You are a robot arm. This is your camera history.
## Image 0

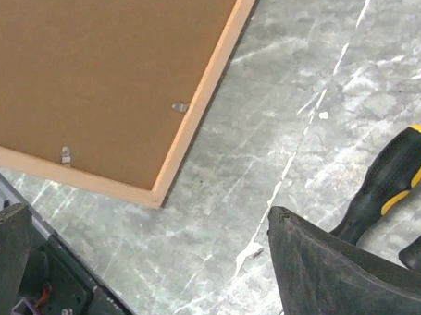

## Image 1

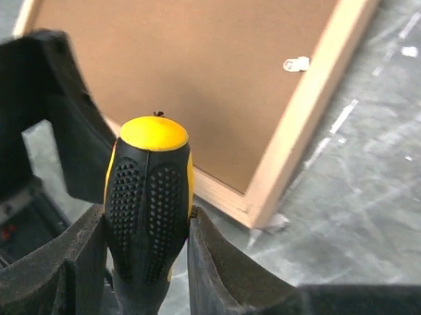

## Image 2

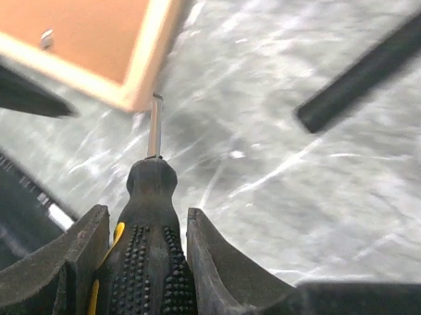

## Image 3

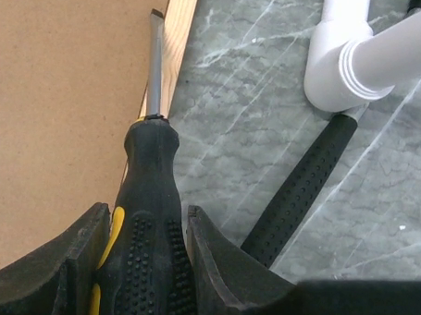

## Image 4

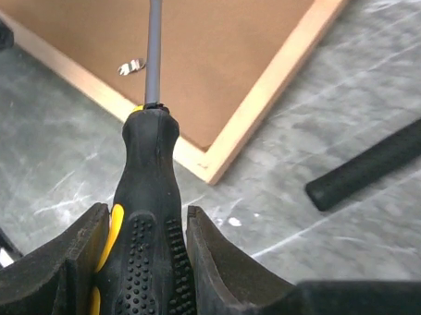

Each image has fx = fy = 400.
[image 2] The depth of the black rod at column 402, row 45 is 0.246 m.
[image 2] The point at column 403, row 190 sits 0.265 m from the camera.
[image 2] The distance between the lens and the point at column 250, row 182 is 0.300 m.
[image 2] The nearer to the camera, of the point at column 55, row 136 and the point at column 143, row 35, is the point at column 143, row 35.
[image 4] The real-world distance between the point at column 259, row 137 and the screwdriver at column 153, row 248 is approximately 0.188 m.
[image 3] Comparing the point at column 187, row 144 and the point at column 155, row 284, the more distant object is the point at column 187, row 144.
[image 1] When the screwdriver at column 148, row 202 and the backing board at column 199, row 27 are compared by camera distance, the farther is the backing board.
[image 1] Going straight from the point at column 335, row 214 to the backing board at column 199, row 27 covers 0.170 m.
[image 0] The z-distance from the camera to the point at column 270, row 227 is 0.149 m.
